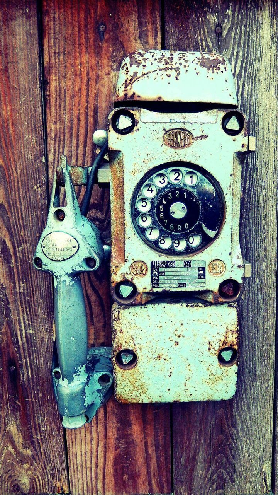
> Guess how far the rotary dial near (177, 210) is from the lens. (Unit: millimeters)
Approximately 323 millimeters.
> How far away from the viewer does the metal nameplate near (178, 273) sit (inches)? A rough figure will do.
It's about 13 inches away.
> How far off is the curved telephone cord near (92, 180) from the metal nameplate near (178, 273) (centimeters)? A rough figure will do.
That's roughly 11 centimeters.
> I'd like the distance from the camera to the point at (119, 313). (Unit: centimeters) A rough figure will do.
The camera is 33 centimeters from the point at (119, 313).
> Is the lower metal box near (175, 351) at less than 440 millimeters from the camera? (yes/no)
Yes
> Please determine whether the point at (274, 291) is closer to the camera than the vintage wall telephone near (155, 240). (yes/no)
No
